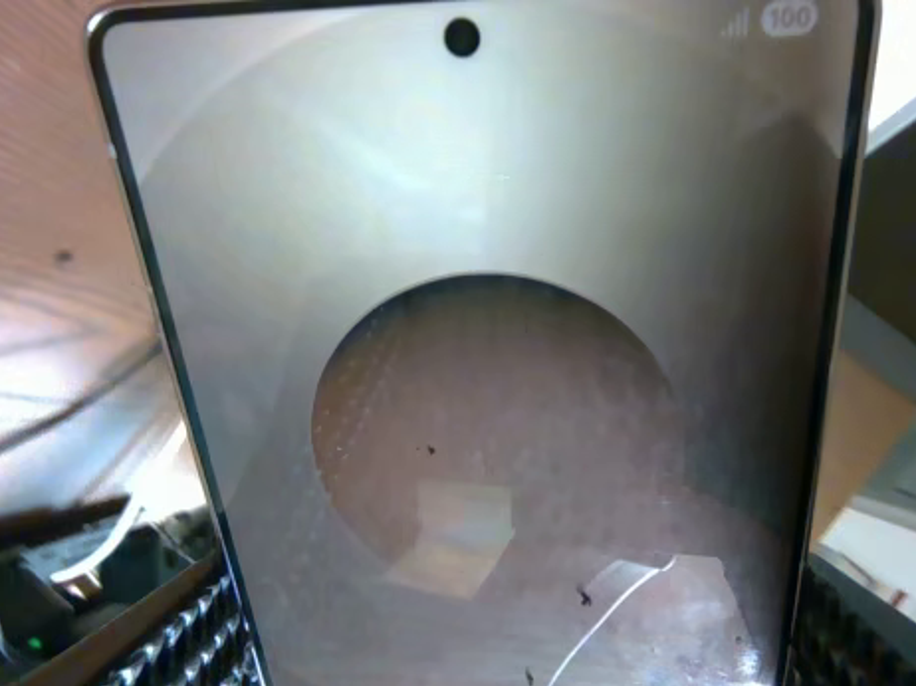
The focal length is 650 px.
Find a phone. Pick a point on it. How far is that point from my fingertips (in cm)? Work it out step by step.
Where the fingertips would meet: pixel (525, 586), depth ≈ 9.5 cm
Phone: pixel (490, 201), depth ≈ 7.7 cm
Ahead = object depth - fingertip depth = 7.7 - 9.5 = -1.8 cm
Right of the fingertips ≈ -0.4 cm
Down from the fingertips ≈ -5.2 cm
Total distance = √(ahead² + right² + down²) = √((-1.8)² + (-0.4)² + (-5.2)²) = 5.5 cm
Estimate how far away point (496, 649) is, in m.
0.102
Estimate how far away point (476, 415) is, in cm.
8.7
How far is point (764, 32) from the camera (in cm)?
6.9
